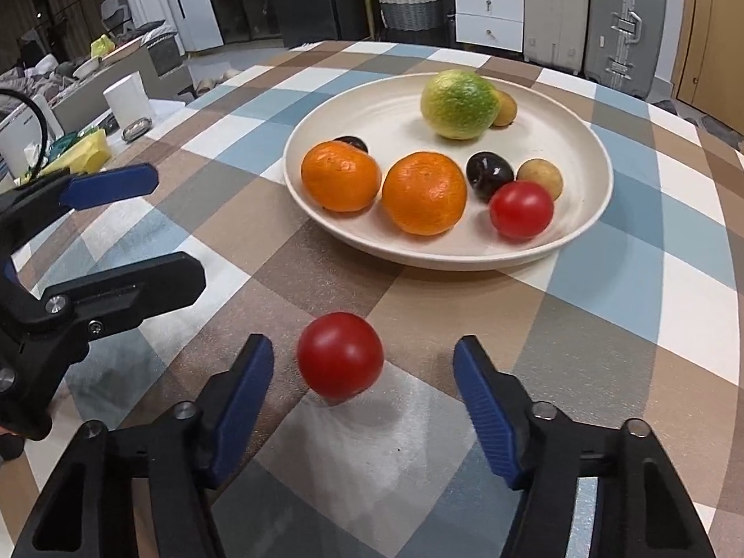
the plate at (381, 111) depth (from camera)	251 millimetres
the tomato at (338, 351) real width	29 millimetres
which farther the tomato at (338, 351) or the small tan fruit at (541, 171)	the small tan fruit
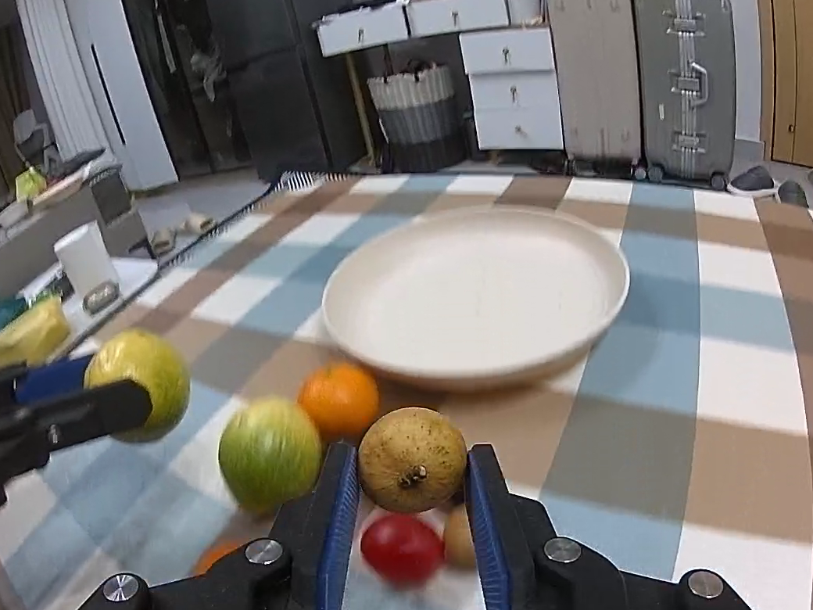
the red fruit at (402, 549) depth (from camera)	163 millimetres
the brown round fruit at (410, 457) real width	26 millimetres
which farther the cream plate at (471, 299) or the brown round fruit at (410, 457)	the cream plate
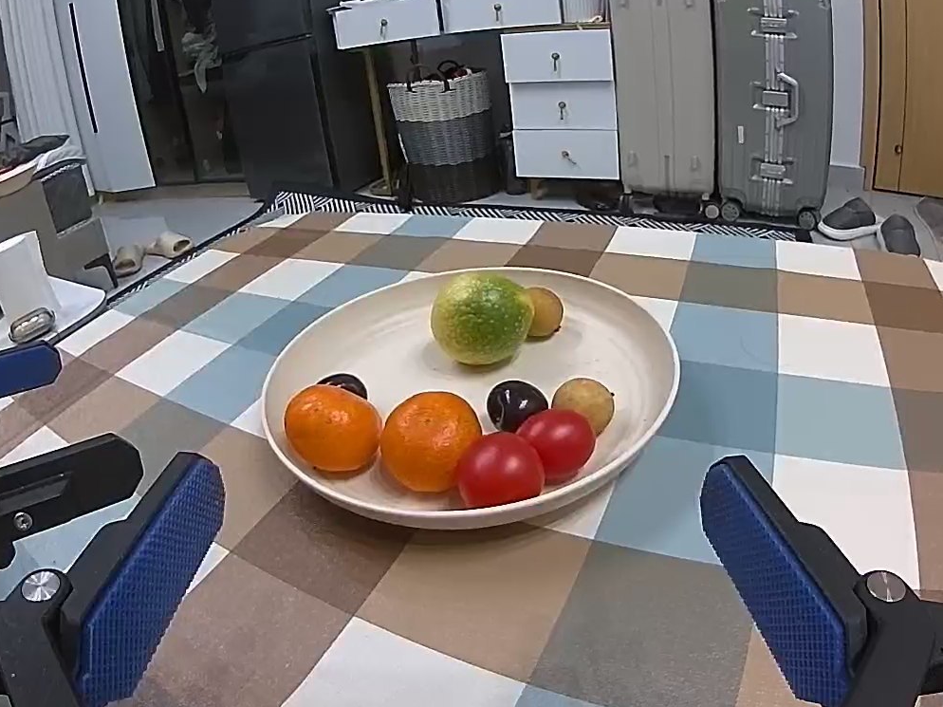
the tomato at (501, 469) depth (from camera)	198 millimetres
which farther the plate at (379, 341) or the small tan fruit at (585, 397)	the plate
